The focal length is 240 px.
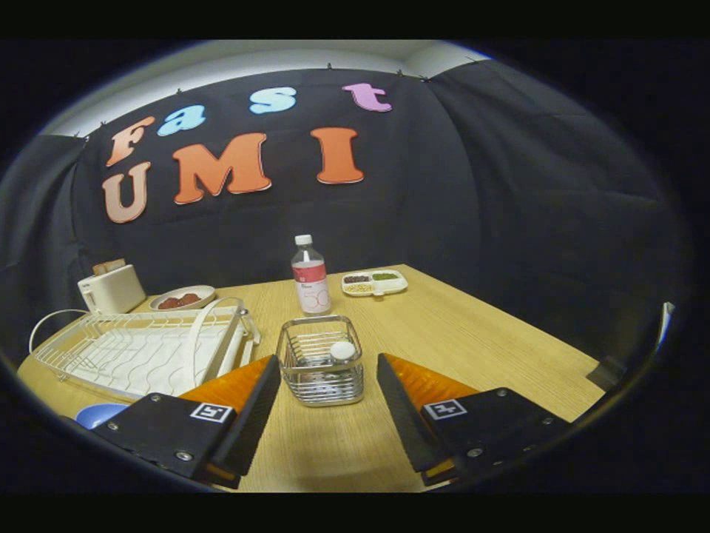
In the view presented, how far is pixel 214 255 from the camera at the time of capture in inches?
27.98

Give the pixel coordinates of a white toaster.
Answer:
[112,289]

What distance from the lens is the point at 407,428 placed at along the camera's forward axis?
78mm

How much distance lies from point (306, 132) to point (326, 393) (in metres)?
0.828

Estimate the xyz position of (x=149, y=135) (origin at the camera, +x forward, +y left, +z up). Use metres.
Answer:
(0.527, 0.750, 0.602)

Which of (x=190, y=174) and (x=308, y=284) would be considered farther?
(x=190, y=174)

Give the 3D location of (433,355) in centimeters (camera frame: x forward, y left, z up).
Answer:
(31.7, -11.7, -14.5)

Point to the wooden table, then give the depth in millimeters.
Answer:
(491, 348), 314 millimeters

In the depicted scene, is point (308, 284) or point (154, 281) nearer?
point (308, 284)

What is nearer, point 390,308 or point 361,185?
point 390,308

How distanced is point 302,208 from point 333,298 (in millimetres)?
385

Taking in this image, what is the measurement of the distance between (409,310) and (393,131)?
2.361 ft

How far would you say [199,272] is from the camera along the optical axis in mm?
709

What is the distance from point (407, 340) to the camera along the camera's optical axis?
36.1cm

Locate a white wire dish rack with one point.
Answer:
[136, 351]

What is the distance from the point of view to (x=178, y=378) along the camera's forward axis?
22.9 centimetres

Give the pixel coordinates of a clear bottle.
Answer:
(310,276)

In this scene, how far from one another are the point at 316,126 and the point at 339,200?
0.314 metres

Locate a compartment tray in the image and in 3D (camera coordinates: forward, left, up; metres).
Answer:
[374,282], at (0.589, -0.048, -0.044)

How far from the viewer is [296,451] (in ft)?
0.509

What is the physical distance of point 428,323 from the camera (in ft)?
1.346

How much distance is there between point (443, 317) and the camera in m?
0.422

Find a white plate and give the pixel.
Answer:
(194, 293)
